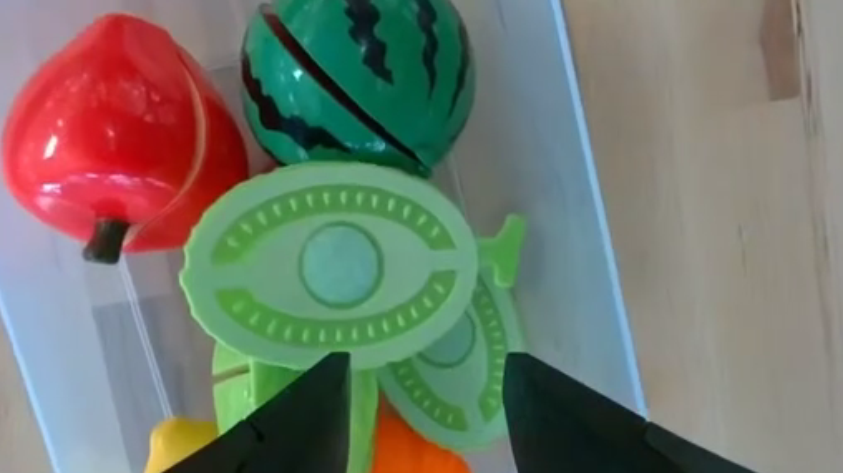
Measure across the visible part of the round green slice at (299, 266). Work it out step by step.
Actual size: about 6.6 cm
Edge pixels: (186, 266), (477, 266)
Apparent size = 477 - 186 = 291 px
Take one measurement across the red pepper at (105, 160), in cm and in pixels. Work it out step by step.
Actual size: about 5.9 cm
Edge pixels: (43, 223), (199, 67)
Apparent size = sqrt((199 - 43)^2 + (223 - 67)^2) = 221 px
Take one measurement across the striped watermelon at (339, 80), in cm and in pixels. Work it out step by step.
Actual size: about 6.0 cm
Edge pixels: (243, 80), (475, 80)
Apparent size = 475 - 243 = 232 px
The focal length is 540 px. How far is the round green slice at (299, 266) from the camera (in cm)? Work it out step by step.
Depth = focal length * actual size / apparent size = 540 * 6.6 / 291 = 12.2 cm
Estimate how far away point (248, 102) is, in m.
0.140
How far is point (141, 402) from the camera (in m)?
0.191
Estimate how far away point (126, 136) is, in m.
0.131
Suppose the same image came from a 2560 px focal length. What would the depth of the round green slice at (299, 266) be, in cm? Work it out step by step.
Depth = focal length * actual size / apparent size = 2560 * 6.6 / 291 = 58.1 cm
